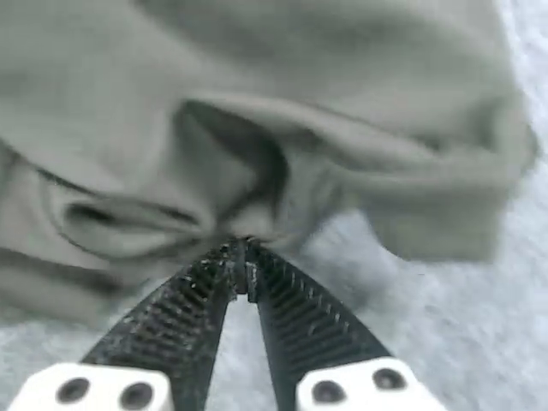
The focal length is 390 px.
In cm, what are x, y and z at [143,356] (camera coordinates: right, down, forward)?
(-2.7, 3.3, 8.3)

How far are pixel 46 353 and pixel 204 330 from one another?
0.305 ft

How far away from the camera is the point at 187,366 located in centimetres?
8.3

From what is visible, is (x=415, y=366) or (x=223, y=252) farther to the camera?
(x=415, y=366)

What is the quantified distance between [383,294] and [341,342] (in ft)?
0.25

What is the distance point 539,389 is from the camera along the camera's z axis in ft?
0.53

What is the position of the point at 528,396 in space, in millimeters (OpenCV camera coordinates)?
(109, 82, 162)

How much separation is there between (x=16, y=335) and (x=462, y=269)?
0.18m

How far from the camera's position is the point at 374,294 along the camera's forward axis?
160 mm

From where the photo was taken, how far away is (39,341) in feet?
0.49

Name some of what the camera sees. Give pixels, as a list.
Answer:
- olive shirt [258, 86]

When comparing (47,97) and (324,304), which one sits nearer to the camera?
(324,304)

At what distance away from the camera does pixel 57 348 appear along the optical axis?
0.15m

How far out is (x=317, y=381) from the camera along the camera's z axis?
0.07 meters

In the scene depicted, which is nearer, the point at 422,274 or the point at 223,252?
the point at 223,252

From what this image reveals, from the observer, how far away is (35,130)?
0.468 ft

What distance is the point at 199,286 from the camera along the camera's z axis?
4.28 inches
